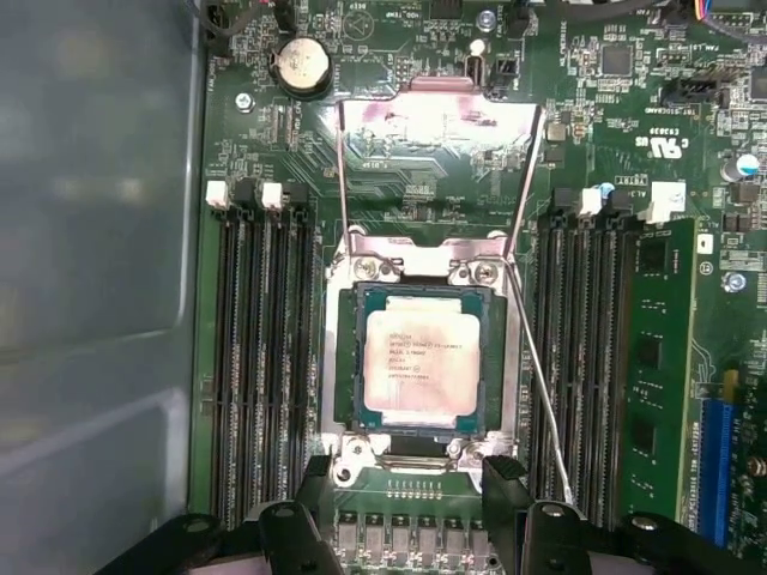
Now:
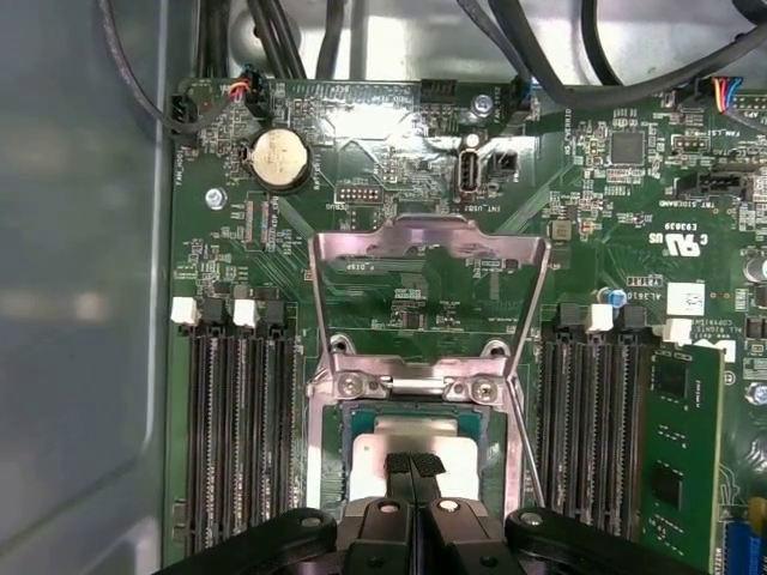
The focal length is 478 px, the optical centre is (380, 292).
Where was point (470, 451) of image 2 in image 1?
[473, 326]
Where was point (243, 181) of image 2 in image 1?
[270, 88]
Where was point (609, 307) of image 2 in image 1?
[598, 192]
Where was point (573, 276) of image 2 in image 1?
[566, 175]
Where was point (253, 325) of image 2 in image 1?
[279, 207]
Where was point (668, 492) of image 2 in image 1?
[649, 358]
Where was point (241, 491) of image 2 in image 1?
[264, 369]
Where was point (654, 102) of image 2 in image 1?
[642, 19]
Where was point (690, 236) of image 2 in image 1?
[673, 140]
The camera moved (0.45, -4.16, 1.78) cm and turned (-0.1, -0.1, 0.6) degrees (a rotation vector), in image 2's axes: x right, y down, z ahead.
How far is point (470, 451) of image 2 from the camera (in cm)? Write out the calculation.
In image 1: (473, 326)
Lens distortion: small
With the camera's turn undone = (473, 326) rotated by (0.1, 0.1, -0.6) degrees = (474, 324)
Disparity in y = 324 - 451 = -127 px
Pixels from centre = 324 - 292 = 32 px
Depth = (focal length × move down - pixels from centre × move ahead) / disparity = (478 × (-4.16) - 32 × 1.78) / (-127) = (-1988.48 - 56.96) / (-127) = -2045.44 / (-127) = 16.1 cm
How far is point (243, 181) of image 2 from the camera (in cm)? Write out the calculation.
In image 1: (270, 88)
Lens distortion: small
With the camera's turn undone = (270, 88) rotated by (0.1, 0.1, -0.6) degrees = (269, 88)
Disparity in y = 88 - 181 = -93 px
Pixels from centre = 88 - 292 = -204 px
Depth = (focal length × move down - pixels from centre × move ahead) / disparity = (478 × (-4.16) - (-204) × 1.78) / (-93) = (-1988.48 - (-363.12)) / (-93) = -1625.36 / (-93) = 17.5 cm
